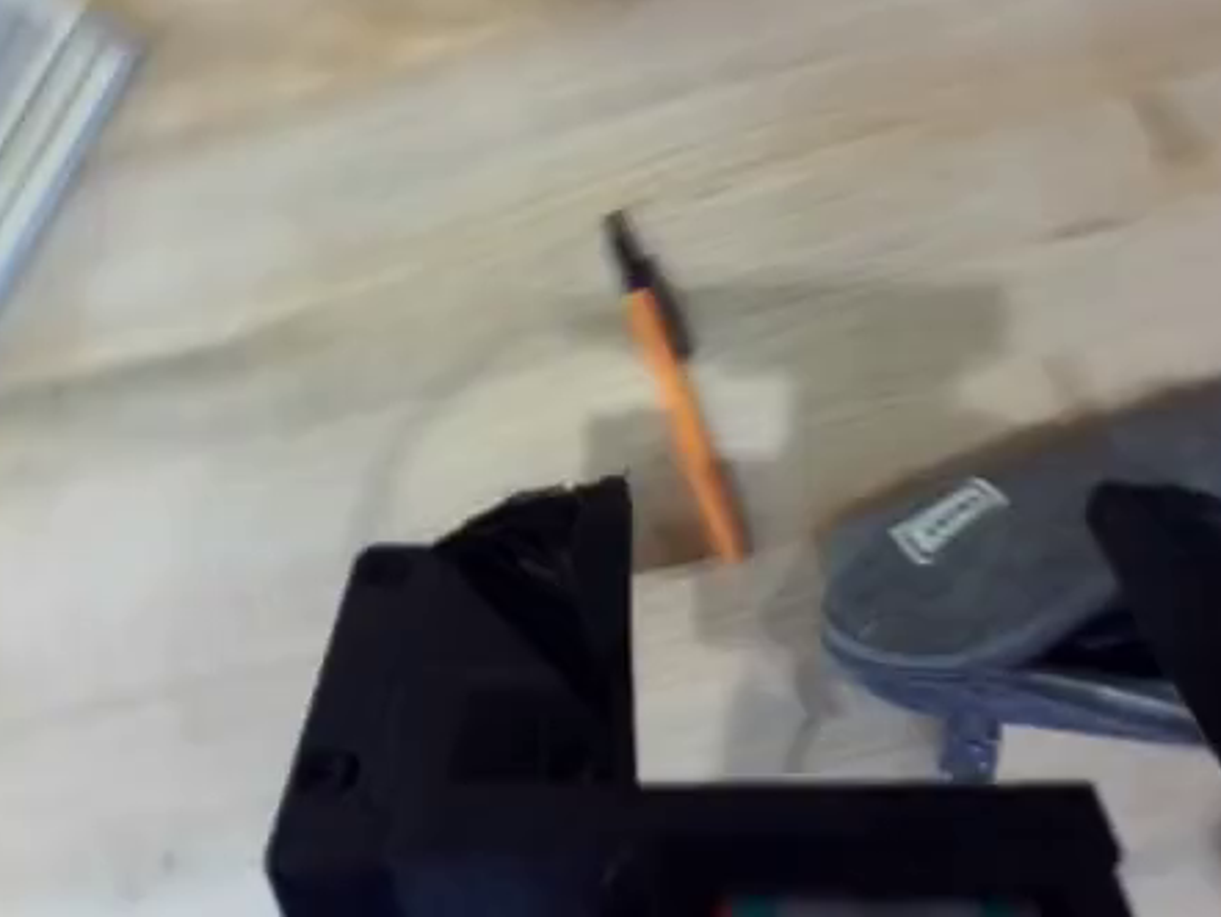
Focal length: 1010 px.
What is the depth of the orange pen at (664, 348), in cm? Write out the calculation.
Physical size ≈ 14.8 cm
Edges: (618, 210), (735, 562)
Size in the image = √((735 - 618)² + (562 - 210)²) = 371 px
Distance = focal length · physical size / size in the image = 1010 · 14.8 / 371 = 40.3 cm
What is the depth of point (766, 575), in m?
0.401
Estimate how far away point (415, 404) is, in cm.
41.2
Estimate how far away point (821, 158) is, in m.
0.401
